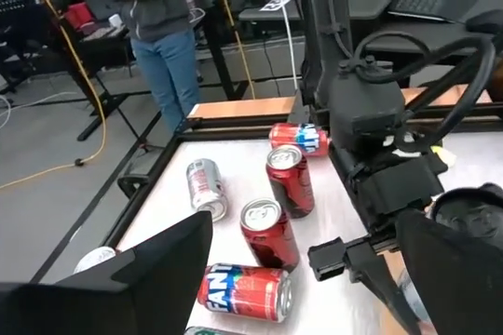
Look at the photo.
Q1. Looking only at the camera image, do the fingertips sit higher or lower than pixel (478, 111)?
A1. lower

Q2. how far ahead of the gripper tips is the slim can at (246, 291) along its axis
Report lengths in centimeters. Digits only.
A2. 21.0

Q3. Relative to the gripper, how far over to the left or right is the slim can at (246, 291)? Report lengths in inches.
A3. left 1.8

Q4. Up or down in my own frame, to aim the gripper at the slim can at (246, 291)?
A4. down

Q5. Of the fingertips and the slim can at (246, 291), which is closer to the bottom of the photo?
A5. the slim can at (246, 291)

